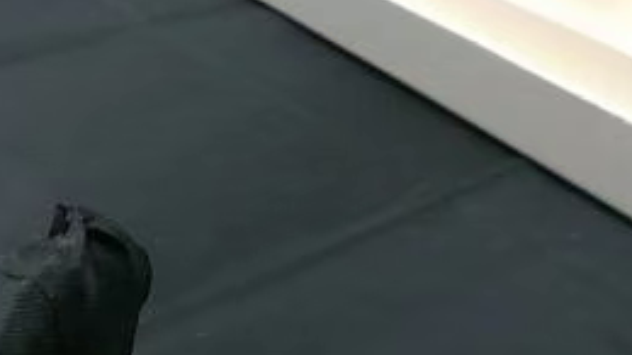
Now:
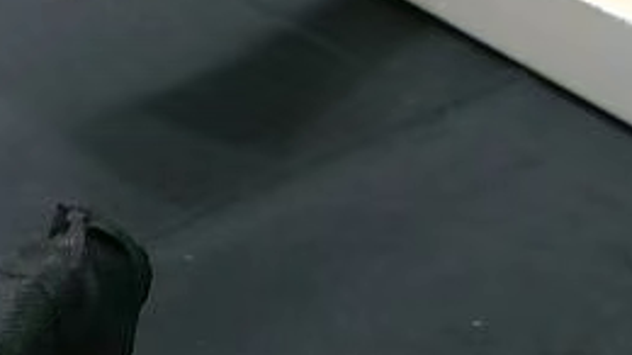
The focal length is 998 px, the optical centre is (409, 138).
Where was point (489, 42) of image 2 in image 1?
[493, 132]
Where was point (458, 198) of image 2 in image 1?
[462, 281]
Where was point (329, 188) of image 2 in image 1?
[342, 269]
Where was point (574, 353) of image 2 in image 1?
out of view
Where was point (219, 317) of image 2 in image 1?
out of view
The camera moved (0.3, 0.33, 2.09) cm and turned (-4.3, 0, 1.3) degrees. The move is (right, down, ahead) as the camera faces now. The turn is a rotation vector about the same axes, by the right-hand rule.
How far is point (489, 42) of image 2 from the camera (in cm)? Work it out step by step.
In image 1: (493, 132)
Lens distortion: small
Without the rotation = (493, 132) rotated by (4.3, 0, -1.3) degrees = (492, 55)
Parallax in y = 55 - 42 = 13 px
Pixels from centre = 55 - 138 = -83 px
Depth = (focal length * move down - pixels from centre * move ahead) / parallax = (998 * 0.33 - (-83) * 2.09) / 13 = (329.34 - (-173.47)) / 13 = 502.81 / 13 = 38.7 cm
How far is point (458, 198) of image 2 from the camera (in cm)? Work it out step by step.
In image 1: (462, 281)
Lens distortion: small
Without the rotation = (462, 281) rotated by (4.3, 0, -1.3) degrees = (464, 204)
Parallax in x = 464 - 458 = 6 px, too small to triangulate
Depth ~ 28.1 cm
